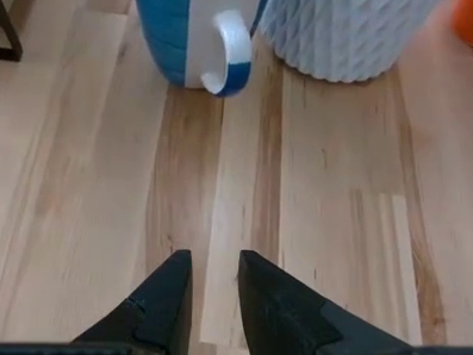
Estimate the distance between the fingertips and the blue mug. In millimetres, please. 159
